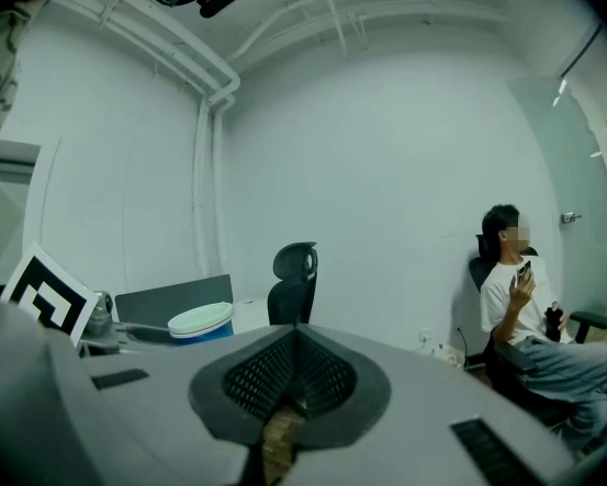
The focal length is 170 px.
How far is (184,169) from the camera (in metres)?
1.12

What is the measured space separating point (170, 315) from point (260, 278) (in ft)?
2.47

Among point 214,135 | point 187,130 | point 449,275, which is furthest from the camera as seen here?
point 214,135

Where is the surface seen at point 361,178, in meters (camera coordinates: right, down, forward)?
(0.421, -0.468, 1.131)

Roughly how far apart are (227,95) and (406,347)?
109.85 inches

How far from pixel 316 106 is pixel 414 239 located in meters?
1.35

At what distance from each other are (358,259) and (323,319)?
0.54 metres

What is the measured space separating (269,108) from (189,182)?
3.515 ft

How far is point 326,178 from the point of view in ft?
3.97

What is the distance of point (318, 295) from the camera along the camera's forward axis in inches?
48.59

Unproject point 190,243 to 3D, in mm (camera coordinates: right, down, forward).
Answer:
(-857, -2, 1116)

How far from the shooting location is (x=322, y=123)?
1.22m

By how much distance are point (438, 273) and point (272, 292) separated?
1109 millimetres

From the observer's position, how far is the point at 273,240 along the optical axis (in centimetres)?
134.7

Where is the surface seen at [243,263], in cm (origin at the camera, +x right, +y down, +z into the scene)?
(-54.2, 18.7, 143.4)

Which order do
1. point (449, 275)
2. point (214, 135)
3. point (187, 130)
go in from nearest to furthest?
point (449, 275), point (187, 130), point (214, 135)

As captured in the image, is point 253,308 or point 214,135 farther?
point 214,135

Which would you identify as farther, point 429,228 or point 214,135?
point 214,135

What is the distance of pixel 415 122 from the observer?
3.212 ft

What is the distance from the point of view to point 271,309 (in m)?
0.61

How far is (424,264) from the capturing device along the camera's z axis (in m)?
1.00

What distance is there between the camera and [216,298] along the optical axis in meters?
1.09

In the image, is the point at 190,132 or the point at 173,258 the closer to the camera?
the point at 173,258
